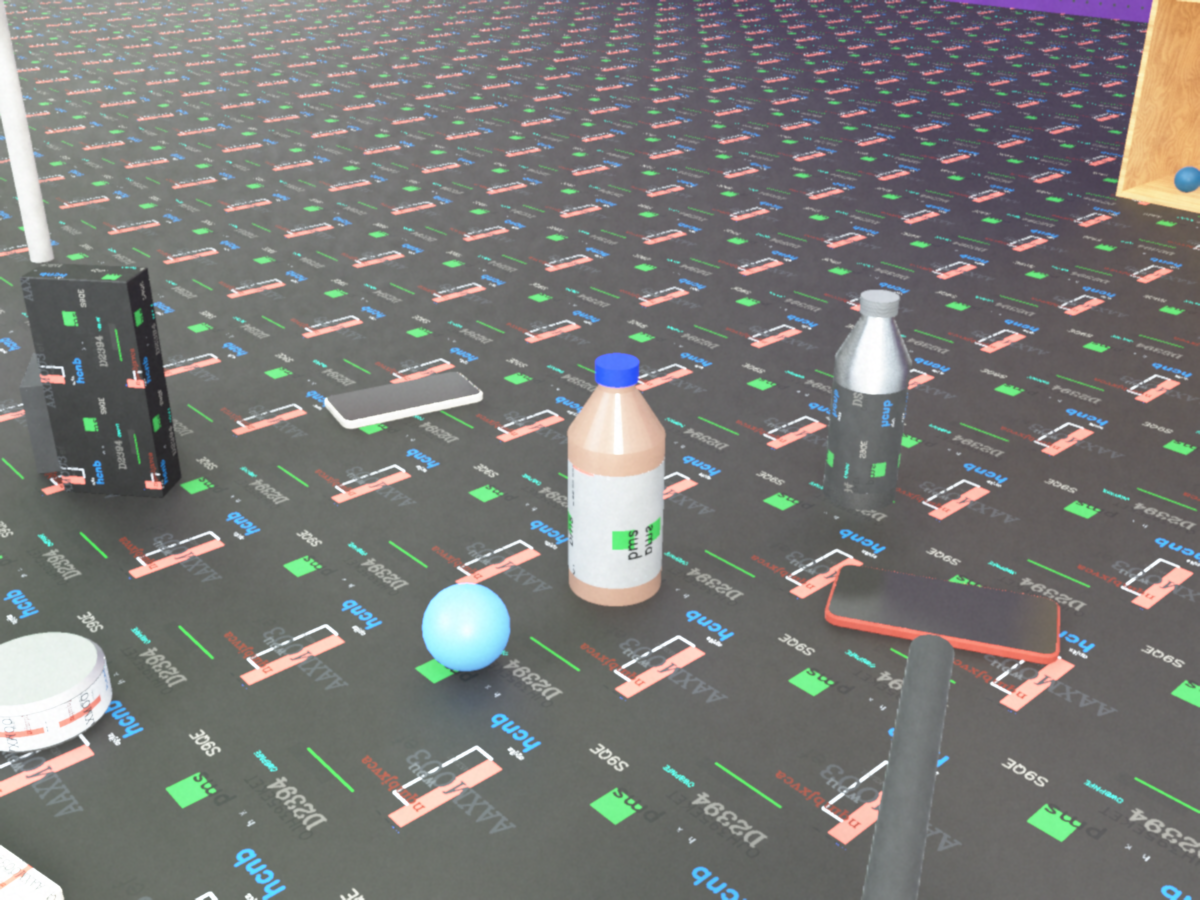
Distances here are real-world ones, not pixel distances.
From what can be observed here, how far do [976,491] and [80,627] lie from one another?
0.718 meters

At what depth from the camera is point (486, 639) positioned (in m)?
0.809

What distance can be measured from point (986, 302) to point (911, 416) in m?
0.365

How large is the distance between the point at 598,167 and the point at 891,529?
1232 millimetres

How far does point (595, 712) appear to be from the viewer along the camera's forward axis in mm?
798

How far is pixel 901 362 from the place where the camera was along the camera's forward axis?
3.245 feet

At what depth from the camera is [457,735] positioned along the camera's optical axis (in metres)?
0.777

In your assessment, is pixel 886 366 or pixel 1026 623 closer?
pixel 1026 623

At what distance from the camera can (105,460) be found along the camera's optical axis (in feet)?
3.417

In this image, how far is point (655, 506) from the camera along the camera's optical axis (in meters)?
0.887

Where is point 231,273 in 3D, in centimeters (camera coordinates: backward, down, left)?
(-158.5, -22.4, 46.7)

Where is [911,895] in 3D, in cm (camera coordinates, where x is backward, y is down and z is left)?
(-51.2, 18.3, -12.8)

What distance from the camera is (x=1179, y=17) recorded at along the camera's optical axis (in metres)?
1.870

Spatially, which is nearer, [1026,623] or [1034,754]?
[1034,754]

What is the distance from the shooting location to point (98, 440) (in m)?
1.034

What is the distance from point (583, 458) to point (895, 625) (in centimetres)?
24.7

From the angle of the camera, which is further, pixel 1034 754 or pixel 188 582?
pixel 188 582
